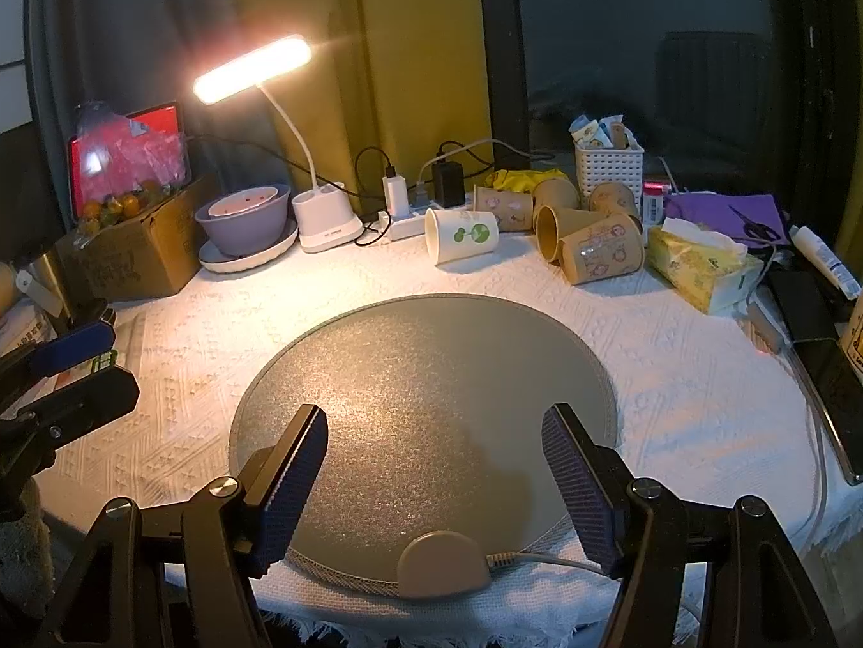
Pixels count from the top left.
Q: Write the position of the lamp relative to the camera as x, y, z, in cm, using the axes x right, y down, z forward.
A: -17.0, -13.3, 60.9
